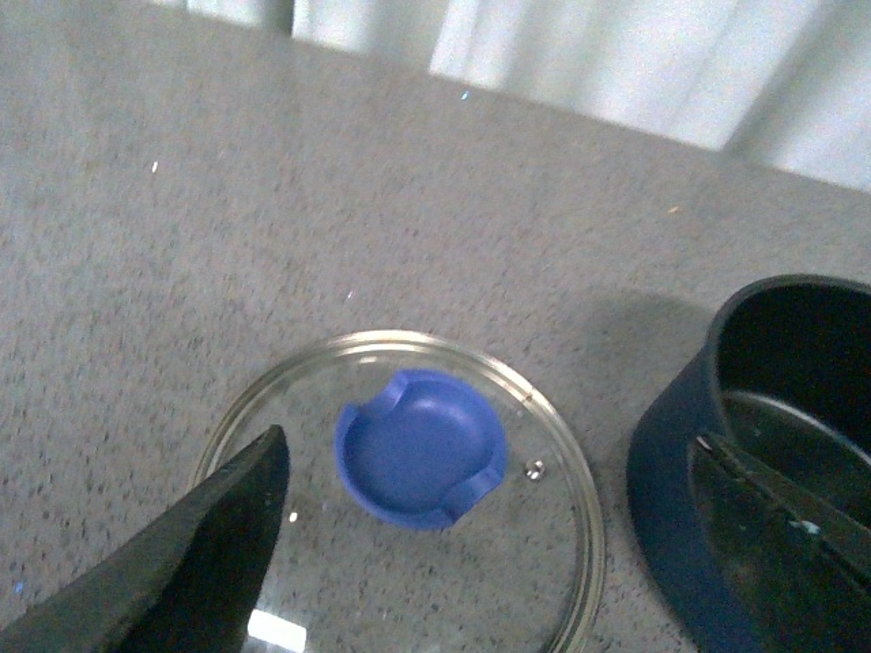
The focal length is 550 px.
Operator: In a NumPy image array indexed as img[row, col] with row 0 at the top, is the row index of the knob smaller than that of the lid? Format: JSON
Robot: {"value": "yes"}
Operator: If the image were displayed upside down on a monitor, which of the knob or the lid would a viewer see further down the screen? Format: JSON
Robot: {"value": "the knob"}
